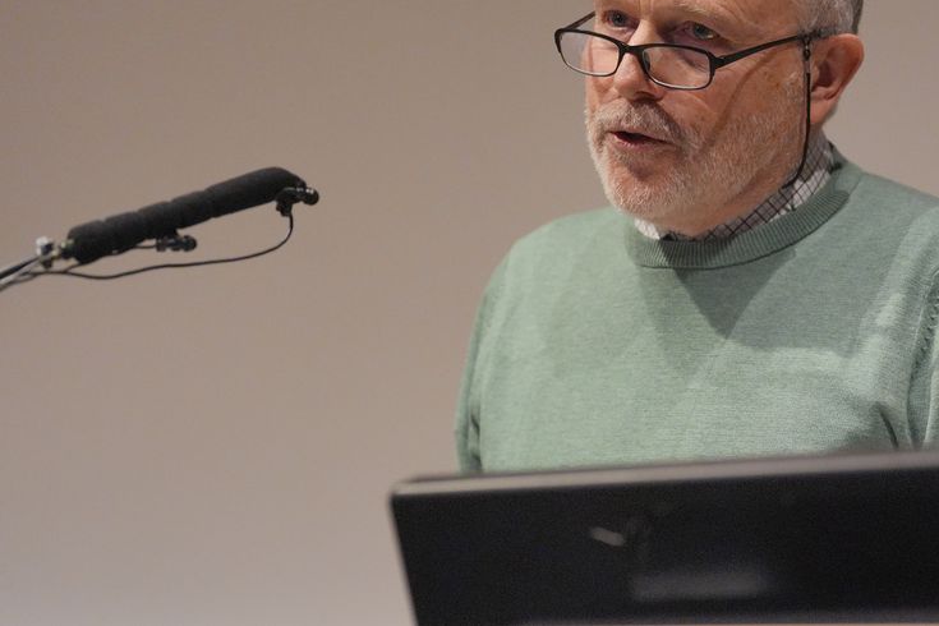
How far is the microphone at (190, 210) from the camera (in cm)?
236.0
